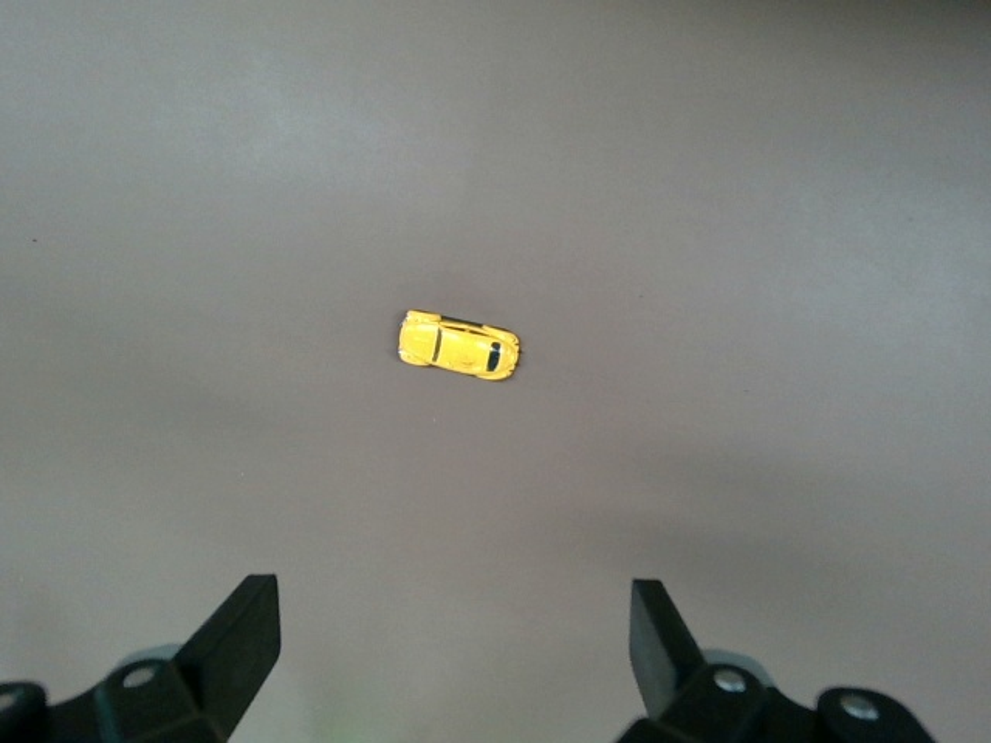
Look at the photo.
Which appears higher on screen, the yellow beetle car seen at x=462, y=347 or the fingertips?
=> the yellow beetle car seen at x=462, y=347
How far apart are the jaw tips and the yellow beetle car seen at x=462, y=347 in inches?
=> about 14.1 inches
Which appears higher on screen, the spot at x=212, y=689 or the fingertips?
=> the fingertips
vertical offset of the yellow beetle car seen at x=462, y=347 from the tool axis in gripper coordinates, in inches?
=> up 1.6 inches
